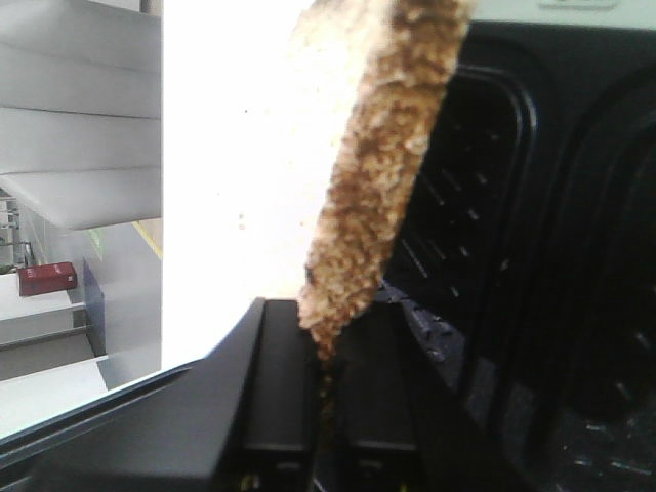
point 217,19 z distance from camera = 16 inches
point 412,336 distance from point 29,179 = 50 inches
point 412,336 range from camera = 4 inches
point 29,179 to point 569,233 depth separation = 40 inches
